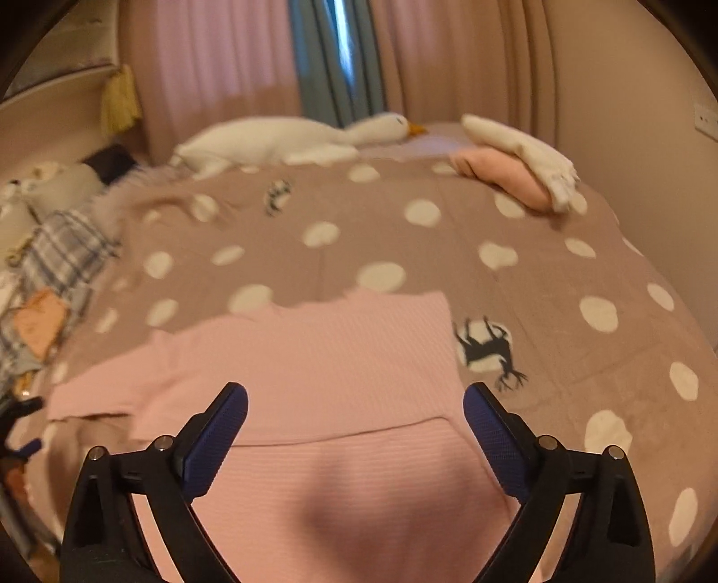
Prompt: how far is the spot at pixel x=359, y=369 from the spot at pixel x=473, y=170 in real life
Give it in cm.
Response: 48.3 centimetres

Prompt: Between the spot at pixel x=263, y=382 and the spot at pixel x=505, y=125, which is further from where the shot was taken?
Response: The spot at pixel x=505, y=125

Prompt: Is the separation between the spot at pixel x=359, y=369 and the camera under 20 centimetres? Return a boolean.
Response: False

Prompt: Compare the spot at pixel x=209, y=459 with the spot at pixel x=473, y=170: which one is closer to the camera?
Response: The spot at pixel x=209, y=459

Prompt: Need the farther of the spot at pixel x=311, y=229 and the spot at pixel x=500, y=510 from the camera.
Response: The spot at pixel x=311, y=229

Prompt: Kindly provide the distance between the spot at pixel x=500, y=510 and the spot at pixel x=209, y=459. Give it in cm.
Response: 21.6 centimetres

